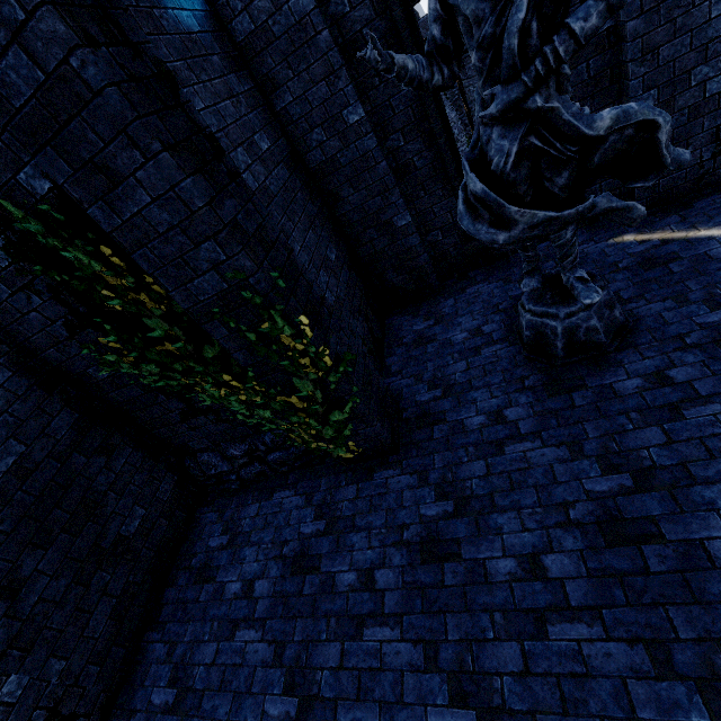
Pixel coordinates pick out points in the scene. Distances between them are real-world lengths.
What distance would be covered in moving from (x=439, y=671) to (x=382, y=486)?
1.69m

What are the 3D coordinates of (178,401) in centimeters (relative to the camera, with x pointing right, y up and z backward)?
(-223, -50, -441)

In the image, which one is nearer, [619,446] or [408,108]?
[619,446]

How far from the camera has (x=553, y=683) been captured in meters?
2.39

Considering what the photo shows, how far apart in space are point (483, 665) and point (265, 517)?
291 centimetres

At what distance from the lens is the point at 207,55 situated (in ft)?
12.1

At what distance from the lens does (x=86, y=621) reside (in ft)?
12.6

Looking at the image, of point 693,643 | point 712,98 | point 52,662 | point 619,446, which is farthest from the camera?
point 712,98

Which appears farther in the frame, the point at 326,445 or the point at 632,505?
the point at 326,445

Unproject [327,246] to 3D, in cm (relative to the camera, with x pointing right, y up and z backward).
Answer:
(-46, 159, -502)

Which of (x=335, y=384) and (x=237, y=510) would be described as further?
(x=237, y=510)

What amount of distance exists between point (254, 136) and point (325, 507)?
433 cm

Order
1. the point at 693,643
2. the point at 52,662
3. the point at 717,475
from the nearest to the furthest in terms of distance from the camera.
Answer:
the point at 693,643 → the point at 717,475 → the point at 52,662

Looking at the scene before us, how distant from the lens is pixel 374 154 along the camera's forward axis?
4.82 meters

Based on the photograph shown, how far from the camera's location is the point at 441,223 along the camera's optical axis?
5652 mm

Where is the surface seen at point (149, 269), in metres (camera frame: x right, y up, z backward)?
(-1.65, 0.71, -2.82)

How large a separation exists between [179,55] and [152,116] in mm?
1586

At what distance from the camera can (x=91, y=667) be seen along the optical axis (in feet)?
12.3

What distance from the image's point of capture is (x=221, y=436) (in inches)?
191

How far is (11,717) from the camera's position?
3180 mm

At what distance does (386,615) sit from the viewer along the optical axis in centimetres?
315

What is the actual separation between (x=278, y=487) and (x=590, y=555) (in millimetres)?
3569

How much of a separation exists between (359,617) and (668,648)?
2232 millimetres
